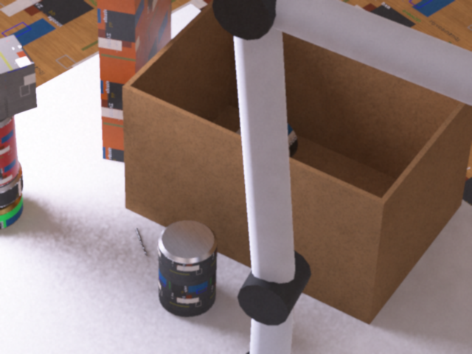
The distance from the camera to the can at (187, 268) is 221 cm.
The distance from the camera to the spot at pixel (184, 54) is 237 cm.
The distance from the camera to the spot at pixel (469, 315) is 230 cm.
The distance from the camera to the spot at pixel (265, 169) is 191 cm.
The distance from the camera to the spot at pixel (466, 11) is 398 cm.
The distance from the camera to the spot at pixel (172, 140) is 227 cm.
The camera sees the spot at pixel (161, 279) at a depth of 225 cm.
